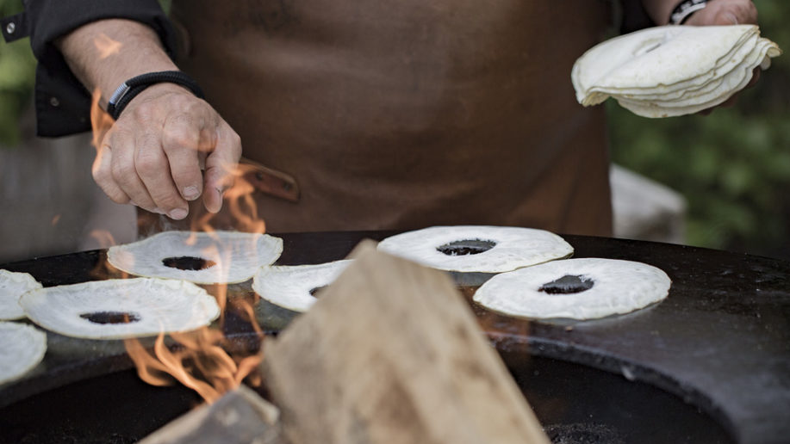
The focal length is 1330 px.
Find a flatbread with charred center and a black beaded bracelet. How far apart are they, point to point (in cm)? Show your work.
Flatbread with charred center: pixel (120, 308), depth ≈ 102.7 cm
Black beaded bracelet: pixel (146, 83), depth ≈ 109.9 cm
Difference across the image ≈ 18.4 cm
Depth difference = 109.9 - 102.7 = 7.2 cm
Straight-line distance = √(difference across the image² + depth difference²) = √(18.4² + 7.2²) = 19.8 cm
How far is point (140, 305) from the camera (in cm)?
103.5
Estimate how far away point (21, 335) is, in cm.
96.8
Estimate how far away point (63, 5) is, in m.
1.154
